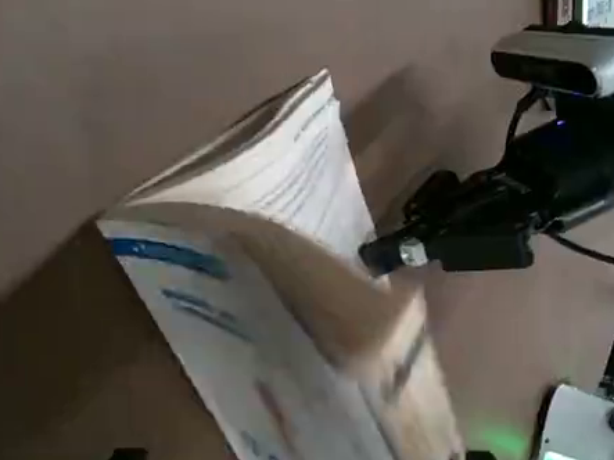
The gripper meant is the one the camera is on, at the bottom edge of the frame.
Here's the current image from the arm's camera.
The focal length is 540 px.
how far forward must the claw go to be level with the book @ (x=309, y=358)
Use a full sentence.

Ignoring sideways offset, the book @ (x=309, y=358) is ahead of the fingertips along the gripper's axis by 1.0cm.

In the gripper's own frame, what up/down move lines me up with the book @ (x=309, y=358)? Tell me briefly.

Move 2.7cm up.

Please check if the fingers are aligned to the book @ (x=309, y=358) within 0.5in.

no

